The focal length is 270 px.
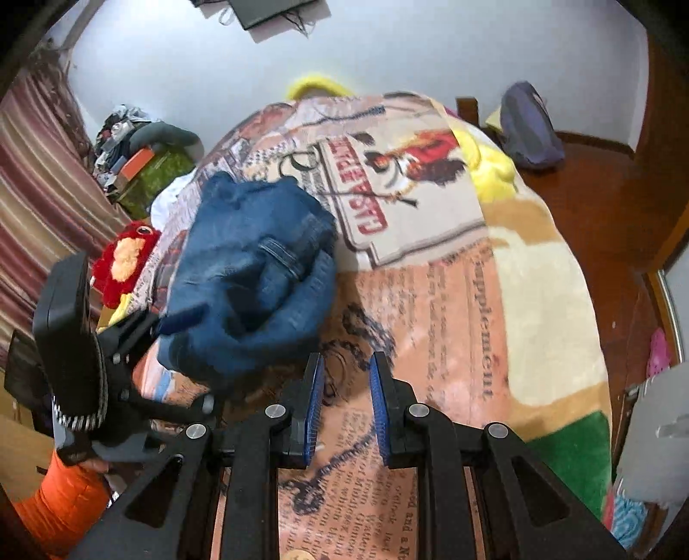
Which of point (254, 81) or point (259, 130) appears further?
point (254, 81)

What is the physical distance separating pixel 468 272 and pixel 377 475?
215 millimetres

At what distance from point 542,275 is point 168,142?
6.336 feet

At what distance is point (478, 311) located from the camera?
231 millimetres

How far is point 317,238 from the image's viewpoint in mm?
245

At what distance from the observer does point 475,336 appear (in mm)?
220

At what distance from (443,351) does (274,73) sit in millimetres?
1530

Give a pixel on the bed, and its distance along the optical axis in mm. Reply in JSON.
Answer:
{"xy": [495, 301], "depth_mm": 228}

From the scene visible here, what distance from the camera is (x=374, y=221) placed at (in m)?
0.333

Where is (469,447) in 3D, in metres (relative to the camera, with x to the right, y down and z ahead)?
(0.037, 0.047, 0.063)

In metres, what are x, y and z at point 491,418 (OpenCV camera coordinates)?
(0.119, 0.106, 0.177)

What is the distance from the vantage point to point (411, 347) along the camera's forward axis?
24.2 cm

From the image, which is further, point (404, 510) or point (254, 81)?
point (254, 81)

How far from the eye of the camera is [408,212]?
12.86 inches

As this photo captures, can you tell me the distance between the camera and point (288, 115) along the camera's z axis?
579 mm

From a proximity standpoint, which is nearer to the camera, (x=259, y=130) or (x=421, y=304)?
(x=421, y=304)

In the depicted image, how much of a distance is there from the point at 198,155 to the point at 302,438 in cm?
203.3

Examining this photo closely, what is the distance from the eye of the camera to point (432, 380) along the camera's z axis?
0.217 metres
